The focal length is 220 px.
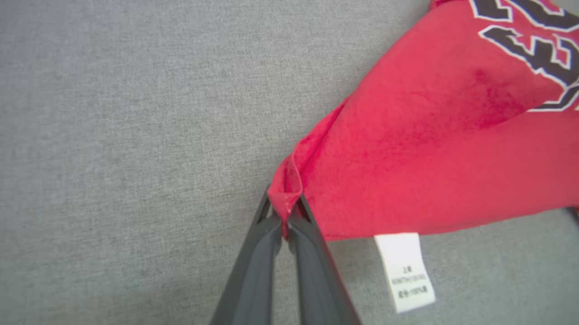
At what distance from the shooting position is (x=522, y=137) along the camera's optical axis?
0.505ft

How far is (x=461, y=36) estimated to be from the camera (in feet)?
0.496

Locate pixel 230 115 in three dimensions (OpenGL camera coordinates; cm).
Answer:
(-3.7, 2.7, -14.0)

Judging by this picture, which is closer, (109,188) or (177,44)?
(109,188)

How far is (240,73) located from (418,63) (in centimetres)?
12.0

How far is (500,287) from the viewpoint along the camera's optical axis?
0.495 feet

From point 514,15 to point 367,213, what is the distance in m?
0.191

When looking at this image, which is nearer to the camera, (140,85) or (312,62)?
(140,85)

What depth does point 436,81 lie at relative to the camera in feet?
0.462

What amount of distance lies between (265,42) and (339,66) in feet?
0.191

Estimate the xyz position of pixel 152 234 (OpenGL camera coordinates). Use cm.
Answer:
(-7.2, -4.0, -11.6)

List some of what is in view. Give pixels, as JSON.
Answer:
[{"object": "small white rectangular care label", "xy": [405, 271]}]

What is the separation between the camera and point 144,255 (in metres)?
0.113

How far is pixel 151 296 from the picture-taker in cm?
11.0

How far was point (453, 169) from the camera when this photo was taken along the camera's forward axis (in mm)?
138

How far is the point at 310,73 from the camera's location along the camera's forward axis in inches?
6.33

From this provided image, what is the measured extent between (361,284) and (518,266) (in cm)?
13.1
